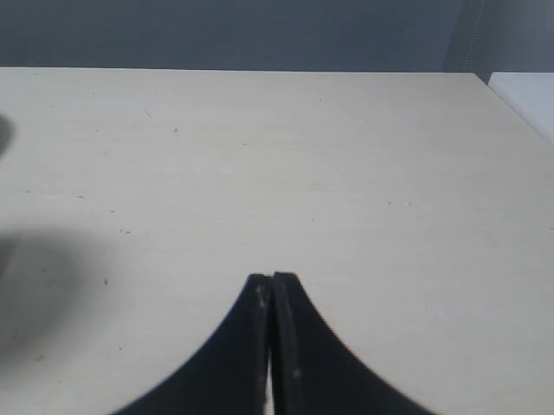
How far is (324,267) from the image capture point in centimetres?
34.1

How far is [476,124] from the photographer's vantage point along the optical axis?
53.6 centimetres

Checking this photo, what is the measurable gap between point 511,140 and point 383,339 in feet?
1.11

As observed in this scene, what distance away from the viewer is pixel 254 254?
0.35 meters

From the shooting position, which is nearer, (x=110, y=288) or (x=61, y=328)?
(x=61, y=328)

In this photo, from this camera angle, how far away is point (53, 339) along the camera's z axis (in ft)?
0.93

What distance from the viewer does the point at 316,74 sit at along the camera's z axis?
64.2 cm

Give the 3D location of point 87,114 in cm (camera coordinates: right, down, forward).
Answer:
(-22.8, -9.1, 52.1)

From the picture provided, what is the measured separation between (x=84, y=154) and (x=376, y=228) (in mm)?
308

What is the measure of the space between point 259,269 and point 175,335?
0.265ft

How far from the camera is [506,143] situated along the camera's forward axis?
504 millimetres

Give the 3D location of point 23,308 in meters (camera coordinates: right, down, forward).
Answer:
(-0.177, 0.083, 0.302)

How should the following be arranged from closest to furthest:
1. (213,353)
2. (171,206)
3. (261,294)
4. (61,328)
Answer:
(213,353)
(261,294)
(61,328)
(171,206)

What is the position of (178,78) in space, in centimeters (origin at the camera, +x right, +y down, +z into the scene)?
(-13.9, -16.0, 61.3)

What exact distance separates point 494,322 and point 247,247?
7.56 inches

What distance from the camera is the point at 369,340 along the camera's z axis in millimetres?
292

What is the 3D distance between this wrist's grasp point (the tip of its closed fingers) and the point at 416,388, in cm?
19.4

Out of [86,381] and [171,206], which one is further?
[171,206]

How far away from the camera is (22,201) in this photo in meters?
0.39

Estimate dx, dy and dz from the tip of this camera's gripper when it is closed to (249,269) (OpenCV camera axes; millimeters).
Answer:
(-20, 31, 217)

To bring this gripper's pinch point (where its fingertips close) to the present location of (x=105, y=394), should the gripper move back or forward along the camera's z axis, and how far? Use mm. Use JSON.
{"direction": "forward", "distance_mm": 137}

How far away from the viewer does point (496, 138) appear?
0.51 meters

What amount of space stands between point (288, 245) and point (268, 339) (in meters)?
0.27

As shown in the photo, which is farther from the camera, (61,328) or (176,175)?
(176,175)

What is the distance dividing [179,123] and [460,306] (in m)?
0.36

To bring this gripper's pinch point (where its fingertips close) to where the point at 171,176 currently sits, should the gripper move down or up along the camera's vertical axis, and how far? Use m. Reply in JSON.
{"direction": "up", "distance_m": 0.045}

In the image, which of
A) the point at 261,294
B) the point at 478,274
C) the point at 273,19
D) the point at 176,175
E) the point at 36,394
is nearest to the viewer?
the point at 261,294
